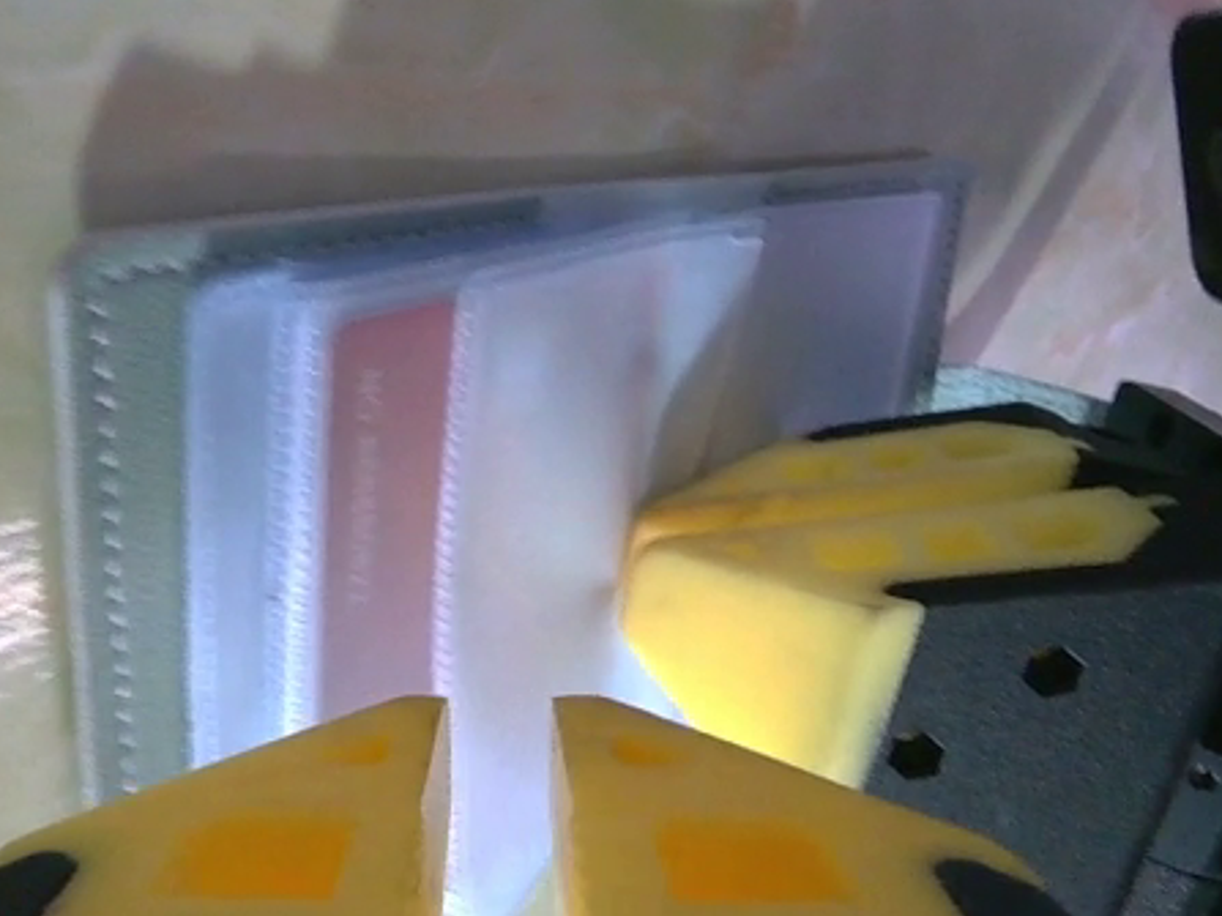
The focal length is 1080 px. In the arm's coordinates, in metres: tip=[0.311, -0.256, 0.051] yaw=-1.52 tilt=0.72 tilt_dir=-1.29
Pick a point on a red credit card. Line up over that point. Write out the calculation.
Red credit card: pixel (389, 485)
Where the gripper would land: (333, 553)
Gap right in the image ≈ 0.007 m
Gap up in the image ≈ 0.006 m
Image right, in the arm's axes = (cos(yaw), sin(yaw)) = (cos(-1.52), sin(-1.52)) = (0.051, -0.999)
Image up, in the arm's axes = (-sin(yaw), cos(yaw)) = (0.999, 0.051)
Move = gap right × image right + gap up × image up = 0.007 × (0.051, -0.999) + 0.006 × (0.999, 0.051) = (0.006, -0.007) m
Target = tip + move = (0.311, -0.256) + (0.006, -0.007) = (0.317, -0.263) m
Distance to move = √(0.006² + (-0.007)²) = 0.009 m
Lined up already (within 0.02 m)? 0.009 < 0.02, so yes
